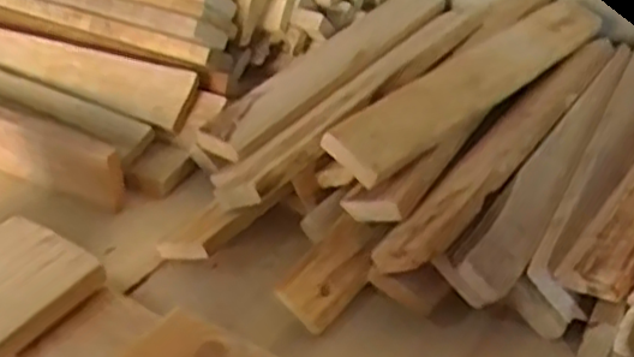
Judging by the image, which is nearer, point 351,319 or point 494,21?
point 351,319

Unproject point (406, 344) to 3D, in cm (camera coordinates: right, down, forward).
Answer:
(6.3, 11.6, 54.8)

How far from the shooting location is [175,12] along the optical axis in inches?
27.89

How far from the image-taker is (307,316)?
536 millimetres

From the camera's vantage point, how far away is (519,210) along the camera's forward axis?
56.2 cm

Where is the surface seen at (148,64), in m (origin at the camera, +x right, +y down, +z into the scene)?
(-0.160, -0.108, 0.735)

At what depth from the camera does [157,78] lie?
726 millimetres

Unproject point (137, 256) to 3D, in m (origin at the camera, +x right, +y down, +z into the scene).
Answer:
(-0.143, 0.062, 0.619)

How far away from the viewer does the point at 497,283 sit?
525 millimetres

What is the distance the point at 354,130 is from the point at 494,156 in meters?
0.112

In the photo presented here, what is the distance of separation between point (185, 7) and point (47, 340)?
407 mm

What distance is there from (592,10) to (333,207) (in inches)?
13.89

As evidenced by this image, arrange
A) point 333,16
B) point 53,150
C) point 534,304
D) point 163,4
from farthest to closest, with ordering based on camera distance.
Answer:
point 333,16
point 163,4
point 53,150
point 534,304

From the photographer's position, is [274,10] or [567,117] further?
[274,10]

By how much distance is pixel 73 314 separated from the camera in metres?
0.401

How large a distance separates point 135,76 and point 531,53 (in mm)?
364

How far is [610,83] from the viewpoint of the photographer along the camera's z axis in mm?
690

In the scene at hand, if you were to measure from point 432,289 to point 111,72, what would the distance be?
0.389 m

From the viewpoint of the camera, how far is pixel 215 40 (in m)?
0.710

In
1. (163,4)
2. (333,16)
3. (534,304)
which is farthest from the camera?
(333,16)

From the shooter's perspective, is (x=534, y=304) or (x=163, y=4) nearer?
(x=534, y=304)

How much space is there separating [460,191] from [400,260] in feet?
0.239

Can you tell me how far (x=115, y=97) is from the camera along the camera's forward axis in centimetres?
72.5
